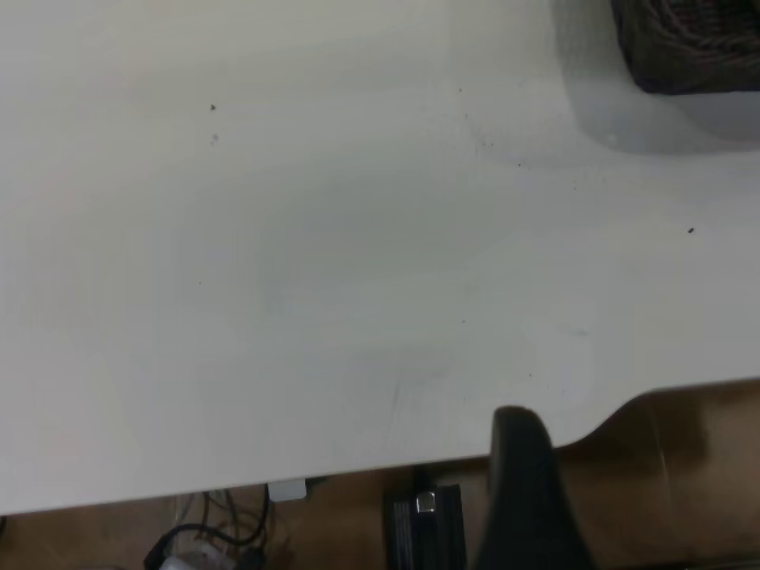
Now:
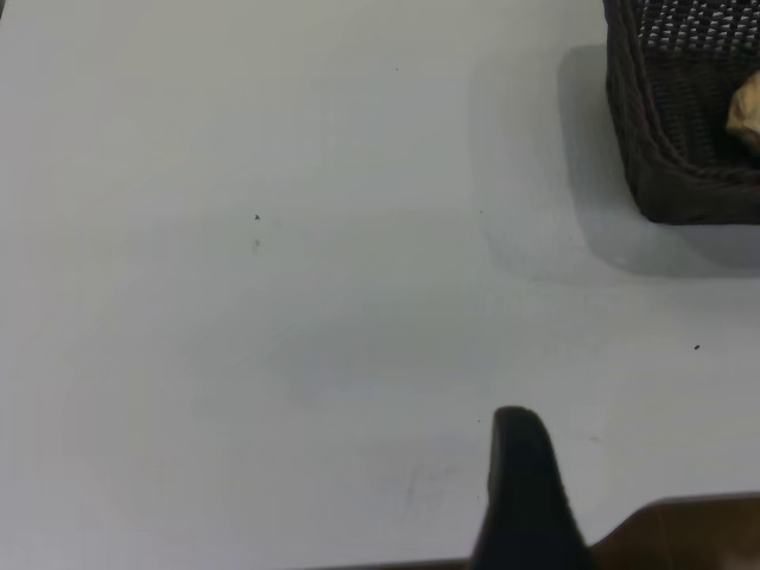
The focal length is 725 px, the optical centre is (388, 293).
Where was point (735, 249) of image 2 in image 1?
[736, 120]
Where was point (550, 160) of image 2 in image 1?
[536, 24]
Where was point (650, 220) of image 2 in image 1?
[644, 90]
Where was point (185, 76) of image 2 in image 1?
out of view
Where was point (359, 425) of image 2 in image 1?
[338, 332]
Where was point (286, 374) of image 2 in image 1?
[259, 282]
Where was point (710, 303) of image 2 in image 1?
[707, 182]
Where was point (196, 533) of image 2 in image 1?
[179, 450]
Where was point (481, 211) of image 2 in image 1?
[460, 89]
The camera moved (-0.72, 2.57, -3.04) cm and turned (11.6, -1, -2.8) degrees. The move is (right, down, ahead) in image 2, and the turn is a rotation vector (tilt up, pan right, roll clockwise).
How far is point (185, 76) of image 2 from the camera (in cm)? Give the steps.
In image 1: out of view, so can't triangulate
Depth by eye ≈ 55.5 cm
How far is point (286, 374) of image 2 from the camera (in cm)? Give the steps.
In image 1: (259, 282)
Lens distortion: small
Corrected for the turn = (259, 282) rotated by (-11.6, 1, 2.8) degrees = (267, 424)
Disparity in y = 424 - 374 = 50 px
Pixels from centre = 424 - 293 = 131 px
Depth = (focal length * move down - pixels from centre * move ahead) / disparity = (725 * 2.57 - 131 * (-3.04)) / 50 = (1863.25 - (-398.24)) / 50 = 2261.49 / 50 = 45.2 cm
